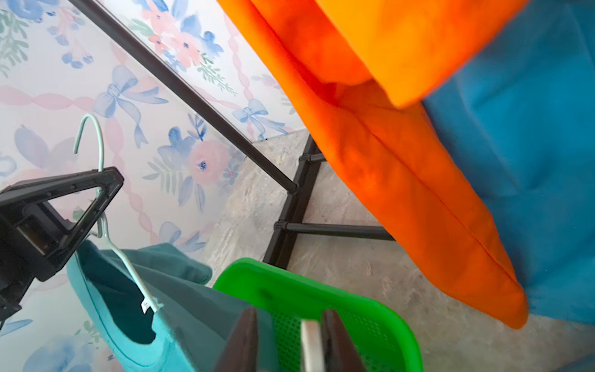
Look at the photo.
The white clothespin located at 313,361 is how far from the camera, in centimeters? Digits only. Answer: 7.6
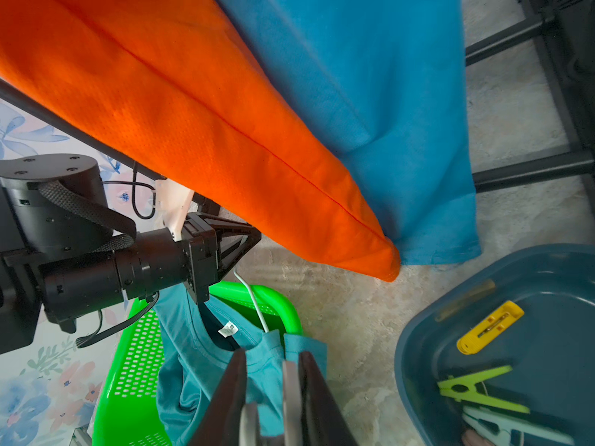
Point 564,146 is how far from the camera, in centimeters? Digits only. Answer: 25.9
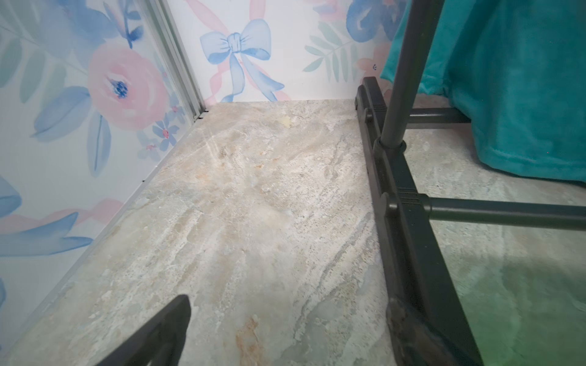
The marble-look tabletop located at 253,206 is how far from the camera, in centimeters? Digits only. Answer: 24.5
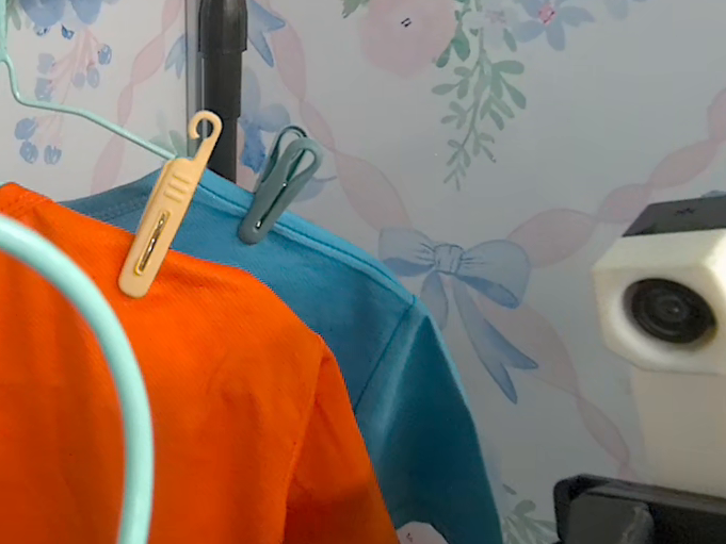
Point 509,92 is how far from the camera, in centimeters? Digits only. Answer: 70.3
